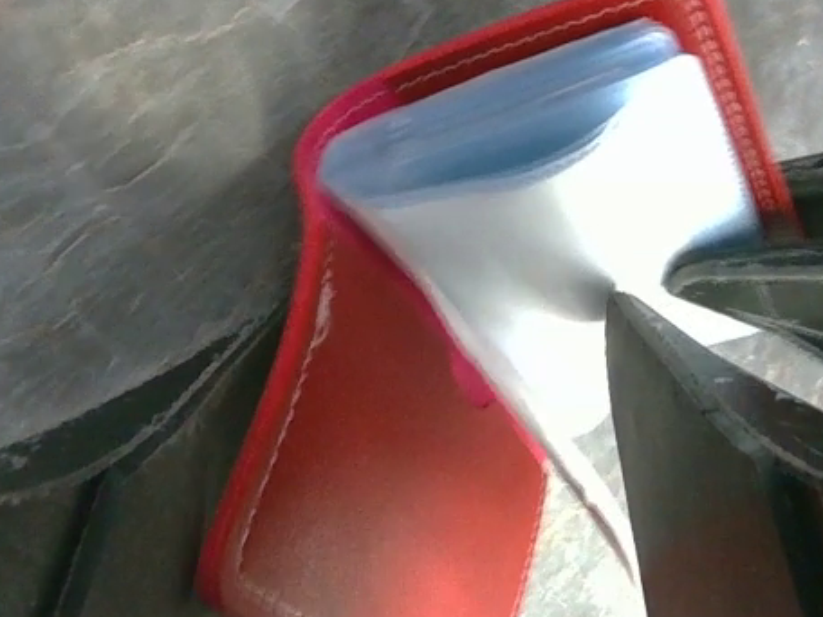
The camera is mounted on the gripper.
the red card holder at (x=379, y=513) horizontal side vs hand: left
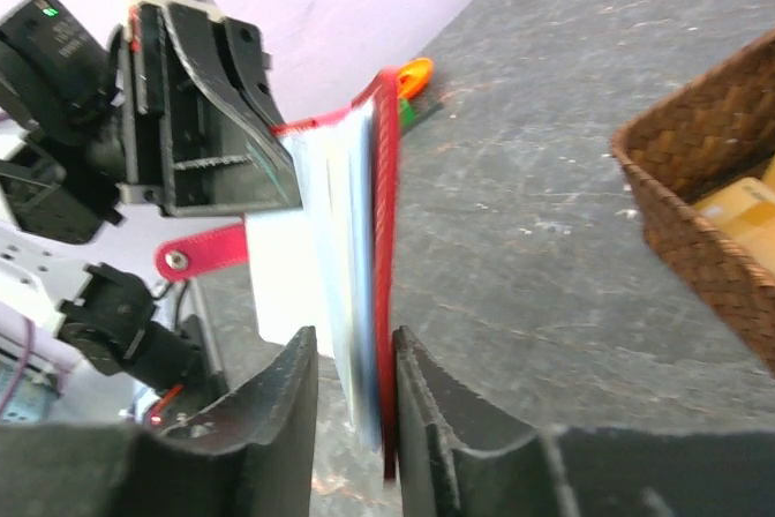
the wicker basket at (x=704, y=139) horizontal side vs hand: right
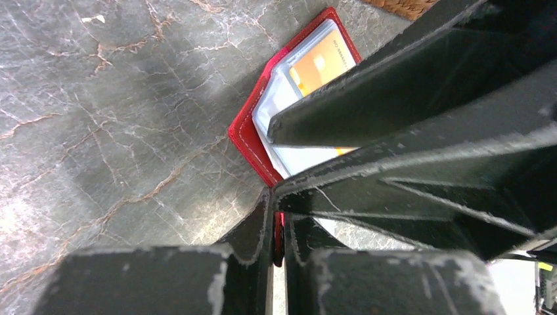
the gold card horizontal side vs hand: right
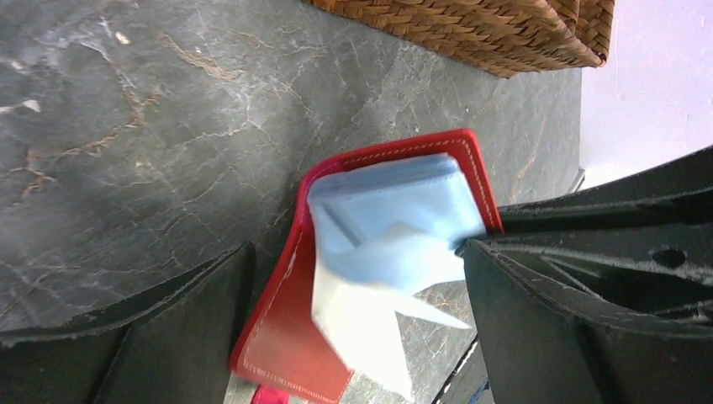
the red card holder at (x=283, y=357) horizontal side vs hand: left
